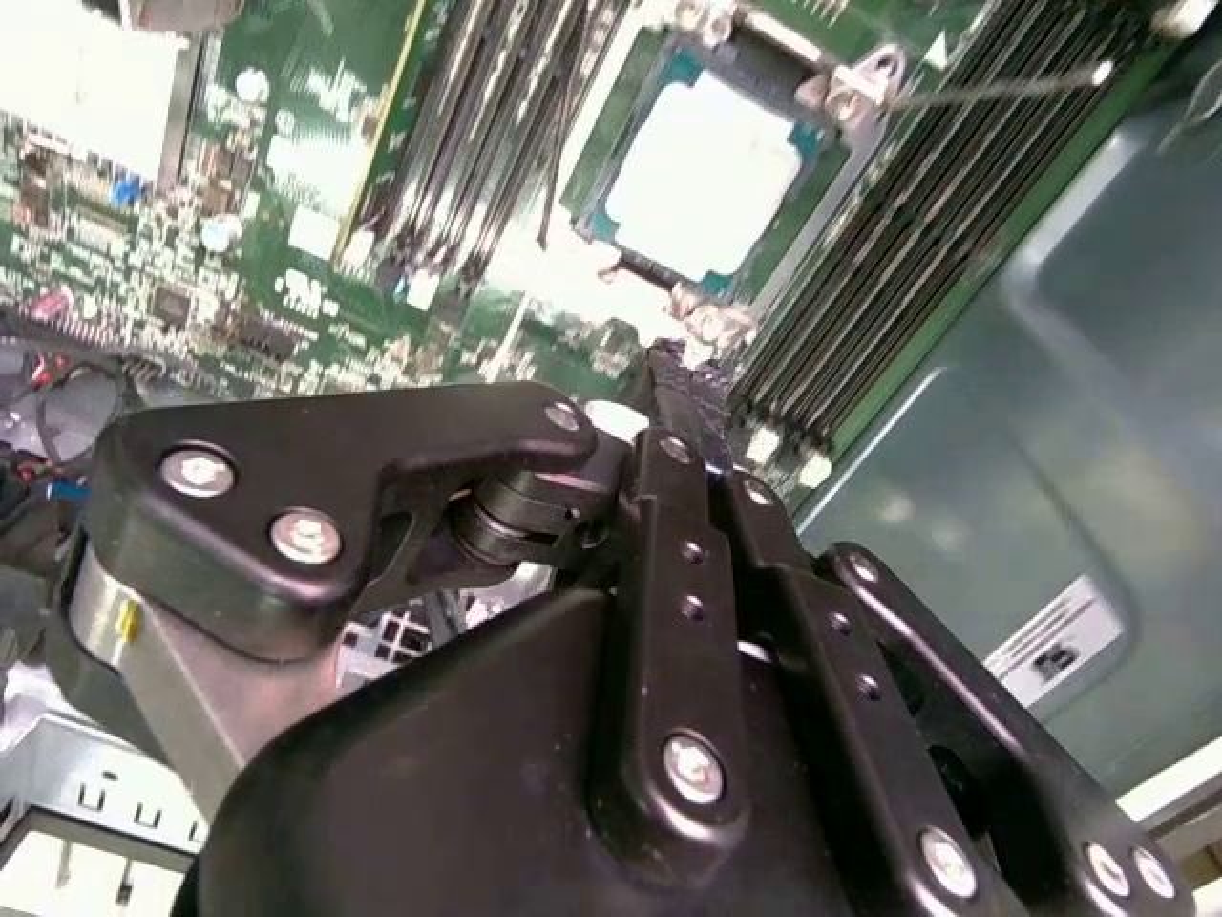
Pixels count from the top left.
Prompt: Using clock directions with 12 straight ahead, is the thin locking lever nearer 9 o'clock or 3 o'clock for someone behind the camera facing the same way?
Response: 3 o'clock.

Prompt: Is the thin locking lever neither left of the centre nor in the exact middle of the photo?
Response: Yes.

